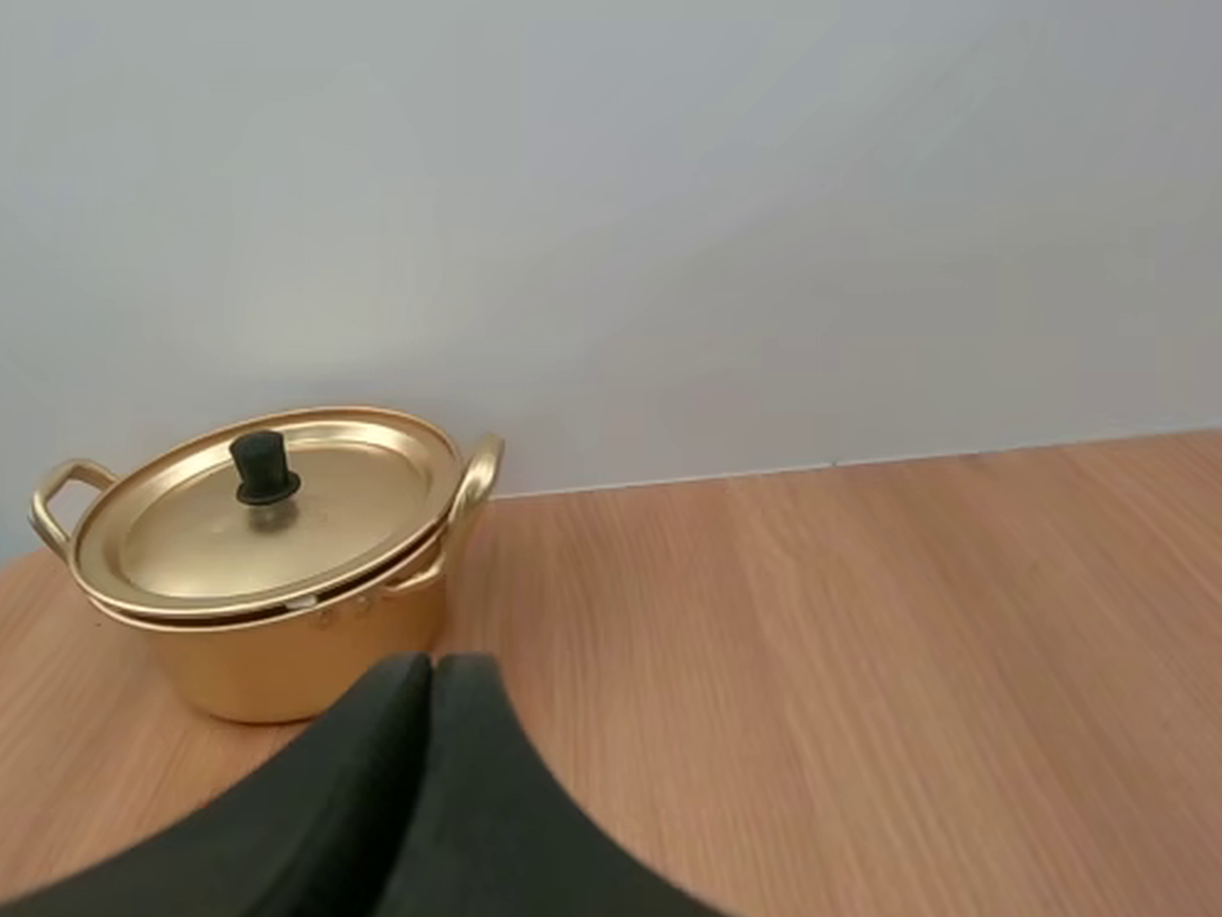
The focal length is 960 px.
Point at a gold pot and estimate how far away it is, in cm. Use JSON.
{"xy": [282, 553], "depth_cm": 37.4}
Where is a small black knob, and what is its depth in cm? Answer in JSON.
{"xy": [269, 479], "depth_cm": 40.3}
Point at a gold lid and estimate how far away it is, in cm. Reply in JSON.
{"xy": [215, 528], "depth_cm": 39.9}
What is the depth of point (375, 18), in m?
0.415
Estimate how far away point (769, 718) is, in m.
0.367
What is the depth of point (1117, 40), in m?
0.419
